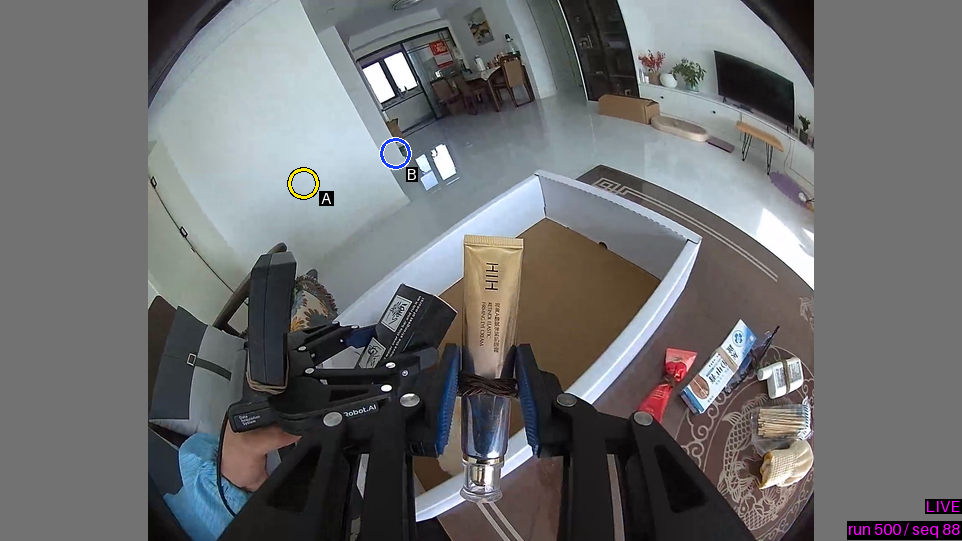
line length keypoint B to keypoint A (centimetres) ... 185.7
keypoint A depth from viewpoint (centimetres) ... 141.0
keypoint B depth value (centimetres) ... 294.8
